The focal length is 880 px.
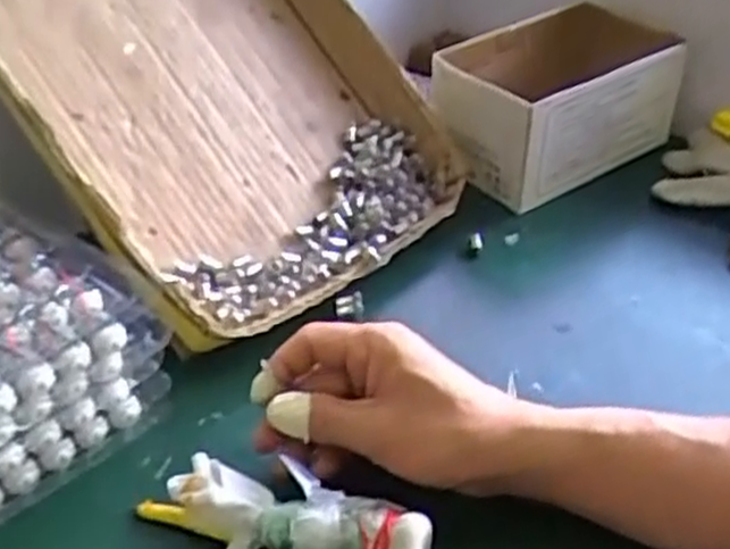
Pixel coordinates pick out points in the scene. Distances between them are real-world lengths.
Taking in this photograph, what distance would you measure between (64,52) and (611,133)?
43.1cm

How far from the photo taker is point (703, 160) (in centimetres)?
74.5

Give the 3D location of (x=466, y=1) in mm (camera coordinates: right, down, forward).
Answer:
(104, -281, 913)

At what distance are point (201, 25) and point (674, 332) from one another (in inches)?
15.91

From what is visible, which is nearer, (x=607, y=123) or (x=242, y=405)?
(x=242, y=405)

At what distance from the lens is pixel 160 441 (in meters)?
0.501

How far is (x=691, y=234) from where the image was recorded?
0.684 metres

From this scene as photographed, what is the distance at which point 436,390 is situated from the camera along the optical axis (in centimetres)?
43.8

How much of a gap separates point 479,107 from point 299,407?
0.323 metres

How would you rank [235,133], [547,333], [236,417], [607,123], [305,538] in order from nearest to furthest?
[305,538] < [236,417] < [547,333] < [235,133] < [607,123]

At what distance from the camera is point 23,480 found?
18.39 inches

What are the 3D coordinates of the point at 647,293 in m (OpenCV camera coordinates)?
(0.200, 0.014, 0.622)

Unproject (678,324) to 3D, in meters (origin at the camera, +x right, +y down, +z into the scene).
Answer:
(0.212, 0.034, 0.596)

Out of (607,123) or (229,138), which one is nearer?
(229,138)

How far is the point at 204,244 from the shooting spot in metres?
0.593

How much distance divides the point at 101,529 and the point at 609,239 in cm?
43.6

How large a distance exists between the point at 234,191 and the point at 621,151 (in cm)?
34.2

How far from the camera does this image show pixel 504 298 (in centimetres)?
62.1

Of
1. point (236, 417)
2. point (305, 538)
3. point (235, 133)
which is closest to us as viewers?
point (305, 538)

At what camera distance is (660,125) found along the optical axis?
77.3 cm

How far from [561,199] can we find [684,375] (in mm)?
212

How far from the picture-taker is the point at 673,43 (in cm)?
72.5

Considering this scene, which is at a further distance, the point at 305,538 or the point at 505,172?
the point at 505,172
